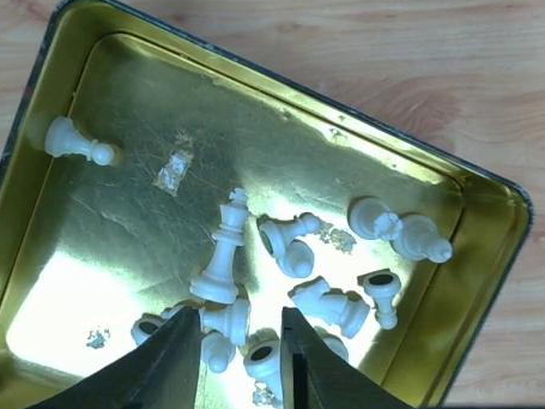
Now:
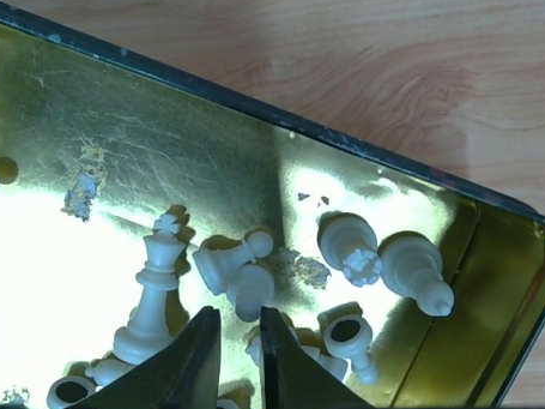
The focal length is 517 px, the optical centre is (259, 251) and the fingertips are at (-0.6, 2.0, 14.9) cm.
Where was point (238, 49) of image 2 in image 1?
[297, 72]
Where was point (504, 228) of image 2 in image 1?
[483, 207]
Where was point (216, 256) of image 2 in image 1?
[278, 226]
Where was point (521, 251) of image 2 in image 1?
[496, 219]
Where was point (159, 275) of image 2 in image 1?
[231, 232]
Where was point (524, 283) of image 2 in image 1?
[497, 242]
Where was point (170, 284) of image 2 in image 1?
[239, 241]
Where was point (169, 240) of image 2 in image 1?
[240, 206]
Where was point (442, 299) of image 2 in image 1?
[445, 248]
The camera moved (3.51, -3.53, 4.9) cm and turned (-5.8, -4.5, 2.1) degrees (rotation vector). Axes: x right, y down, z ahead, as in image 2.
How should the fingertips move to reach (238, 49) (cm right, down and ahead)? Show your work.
Match in image 1: (297, 72)
Lens distortion: small
Corrected for the turn = (297, 72) rotated by (5.8, 4.5, -2.1) degrees = (333, 7)
Parallax in x = 333 - 238 = 95 px
Pixels from centre = 333 - 259 = 74 px
Depth = (focal length * move right - pixels from centre * move ahead) / parallax = (517 * 3.51 - 74 * 4.9) / 95 = (1814.67 - 362.6) / 95 = 1452.07 / 95 = 15.3 cm
Right of the camera = (x - centre x) * depth / focal length = (238 - 259) * 15.3 / 517 = -0.6 cm
Down from the camera = (y - centre y) * depth / focal length = (49 - 251) * 15.3 / 517 = -6.0 cm
From the fingertips = (right, down, depth) - fingertips = (-0.6, -6.0, 15.3) - (-0.6, 2.0, 14.9) = (0.0, -8.0, 0.4) cm
Between the fingers? no
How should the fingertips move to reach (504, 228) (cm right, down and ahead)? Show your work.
Match in image 1: (483, 207)
Lens distortion: small
Corrected for the turn = (483, 207) rotated by (5.8, 4.5, -2.1) degrees = (534, 141)
Parallax in y = 141 - 228 = -87 px
Pixels from centre = 141 - 251 = -110 px
Depth = (focal length * move down - pixels from centre * move ahead) / parallax = (517 * (-3.53) - (-110) * 4.9) / (-87) = (-1825.01 - (-539)) / (-87) = -1286.01 / (-87) = 14.8 cm
Right of the camera = (x - centre x) * depth / focal length = (504 - 259) * 14.8 / 517 = 7.0 cm
Down from the camera = (y - centre y) * depth / focal length = (228 - 251) * 14.8 / 517 = -0.7 cm
From the fingertips = (right, down, depth) - fingertips = (7.0, -0.7, 14.8) - (-0.6, 2.0, 14.9) = (7.6, -2.7, -0.1) cm
Between the fingers? no
